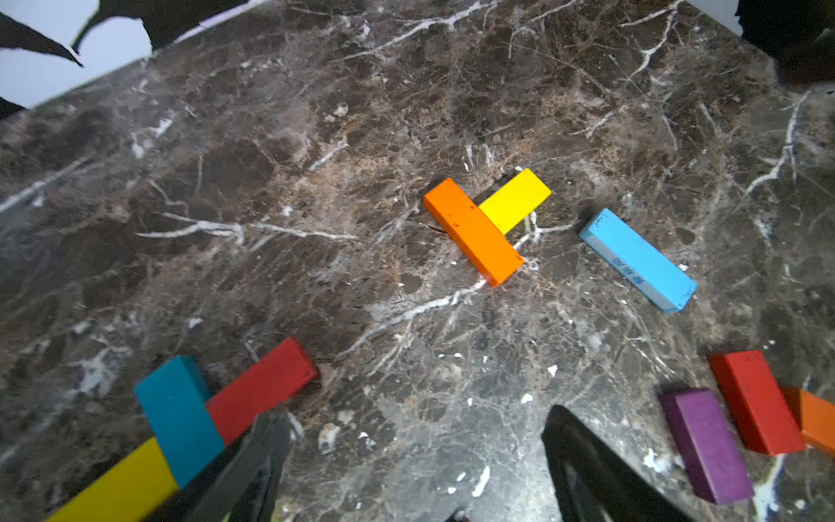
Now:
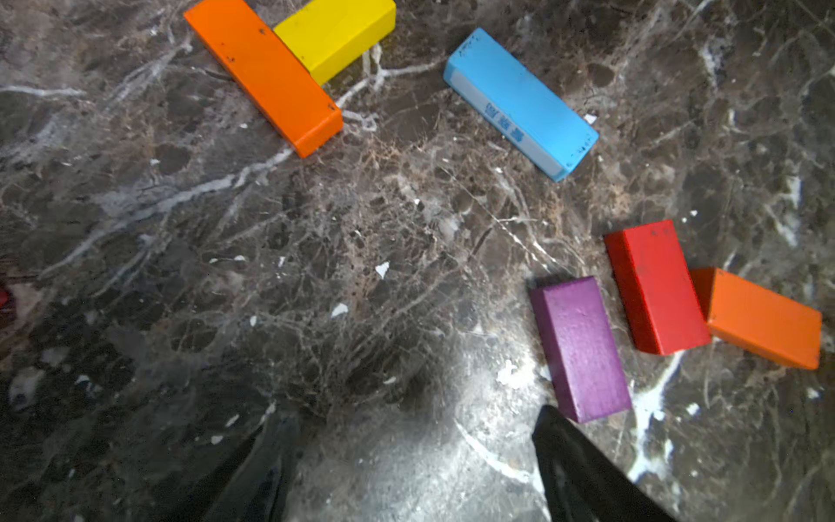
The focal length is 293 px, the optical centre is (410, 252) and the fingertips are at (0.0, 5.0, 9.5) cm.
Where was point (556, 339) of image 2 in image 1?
[690, 435]
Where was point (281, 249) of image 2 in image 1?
[484, 351]
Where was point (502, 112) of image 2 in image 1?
[627, 264]
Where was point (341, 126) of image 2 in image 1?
[518, 267]
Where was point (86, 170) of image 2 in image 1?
[360, 288]
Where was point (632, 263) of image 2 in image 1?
[736, 381]
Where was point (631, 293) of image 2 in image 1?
[737, 403]
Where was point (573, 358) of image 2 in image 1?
[704, 452]
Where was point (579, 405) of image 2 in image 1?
[715, 490]
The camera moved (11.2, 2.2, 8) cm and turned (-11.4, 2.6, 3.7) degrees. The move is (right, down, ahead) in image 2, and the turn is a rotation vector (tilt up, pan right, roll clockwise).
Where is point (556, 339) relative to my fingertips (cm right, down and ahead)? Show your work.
Match in image 1: (690, 435)
Lens distortion: small
Without the rotation = (690, 435) rotated by (11.4, -2.6, -3.7) degrees = (651, 342)
Shift in x = 651 - 556 = 95 px
Pixels from centre = 651 - 410 = 241 px
Depth = (focal length * move right - pixels from centre * move ahead) / shift = (293 * 11.2 - 241 * 8) / 95 = (3281.6 - 1928) / 95 = 1353.6 / 95 = 14.2 cm
Right of the camera ~ 7.1 cm
Down from the camera ~ 3.9 cm
Offset = (right, down, depth) - fingertips = (7.1, 3.9, 14.2) - (0.0, 5.0, 9.5) = (7.1, -1.1, 4.7) cm
Would closing now pinch that exact spot? no
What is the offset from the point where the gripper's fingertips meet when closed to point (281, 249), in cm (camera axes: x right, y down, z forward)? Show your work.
Match in image 1: (484, 351)
Lens distortion: small
Without the rotation = (484, 351) rotated by (11.4, -2.6, -3.7) degrees = (471, 285)
Shift in x = 471 - 281 = 190 px
Pixels from centre = 471 - 410 = 61 px
Depth = (focal length * move right - pixels from centre * move ahead) / shift = (293 * 11.2 - 61 * 8) / 190 = (3281.6 - 488) / 190 = 2793.6 / 190 = 14.7 cm
Right of the camera = (x - centre x) * depth / focal length = (281 - 410) * 14.7 / 293 = -6.5 cm
Down from the camera = (y - centre y) * depth / focal length = (249 - 252) * 14.7 / 293 = -0.2 cm
Offset = (right, down, depth) - fingertips = (-6.5, -0.2, 14.7) - (0.0, 5.0, 9.5) = (-6.5, -5.2, 5.2) cm
Would closing now pinch that exact spot? no
